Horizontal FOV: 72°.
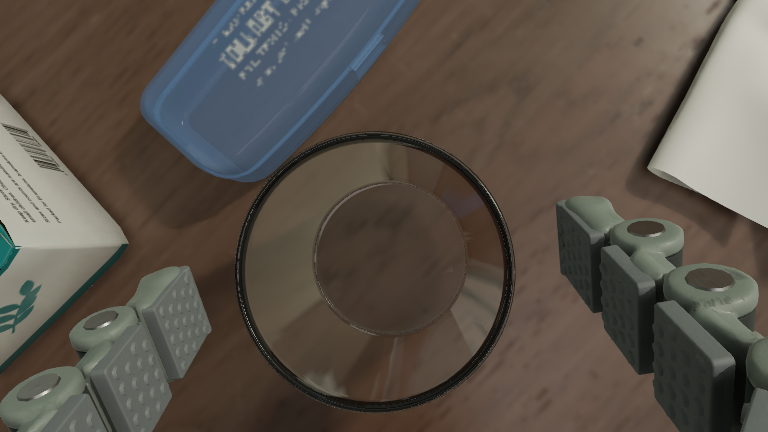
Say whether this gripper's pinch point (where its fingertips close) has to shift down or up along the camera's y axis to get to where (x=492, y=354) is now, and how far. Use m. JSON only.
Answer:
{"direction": "down", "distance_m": 0.044}

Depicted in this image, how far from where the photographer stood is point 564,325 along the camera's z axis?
235mm

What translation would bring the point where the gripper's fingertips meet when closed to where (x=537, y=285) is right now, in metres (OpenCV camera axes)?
(0.071, 0.014, 0.088)

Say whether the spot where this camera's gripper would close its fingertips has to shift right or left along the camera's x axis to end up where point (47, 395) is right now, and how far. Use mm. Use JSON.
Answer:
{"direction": "left", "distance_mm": 63}

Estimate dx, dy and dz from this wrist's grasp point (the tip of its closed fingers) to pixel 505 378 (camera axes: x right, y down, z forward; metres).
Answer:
(0.056, 0.055, 0.088)

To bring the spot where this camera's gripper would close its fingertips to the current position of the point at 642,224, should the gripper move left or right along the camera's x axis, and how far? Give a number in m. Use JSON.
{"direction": "right", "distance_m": 0.061}

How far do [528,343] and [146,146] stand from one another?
0.198 metres

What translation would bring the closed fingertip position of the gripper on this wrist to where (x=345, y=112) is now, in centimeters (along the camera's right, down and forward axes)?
(-1.5, -6.5, 9.7)

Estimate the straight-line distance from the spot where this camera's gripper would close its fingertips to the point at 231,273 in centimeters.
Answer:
12.0

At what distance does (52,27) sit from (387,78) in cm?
16.4

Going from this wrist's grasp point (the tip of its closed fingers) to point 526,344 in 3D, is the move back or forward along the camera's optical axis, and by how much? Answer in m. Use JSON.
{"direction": "forward", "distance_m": 0.088}

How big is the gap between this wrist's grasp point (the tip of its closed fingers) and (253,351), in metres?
0.121

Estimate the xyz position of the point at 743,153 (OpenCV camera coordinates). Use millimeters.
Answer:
(148, -26, 220)

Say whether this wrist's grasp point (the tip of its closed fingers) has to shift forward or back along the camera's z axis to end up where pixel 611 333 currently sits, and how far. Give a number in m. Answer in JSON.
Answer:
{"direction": "back", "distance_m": 0.029}

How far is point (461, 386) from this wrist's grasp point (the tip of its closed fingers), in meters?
0.113

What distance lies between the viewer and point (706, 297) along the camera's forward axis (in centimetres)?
9.3

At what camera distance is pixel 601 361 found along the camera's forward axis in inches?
9.20

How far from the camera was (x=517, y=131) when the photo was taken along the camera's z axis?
240 millimetres

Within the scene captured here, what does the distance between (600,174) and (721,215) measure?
0.178 ft

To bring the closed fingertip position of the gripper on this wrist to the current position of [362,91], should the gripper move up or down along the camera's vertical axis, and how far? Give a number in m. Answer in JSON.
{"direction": "up", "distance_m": 0.074}
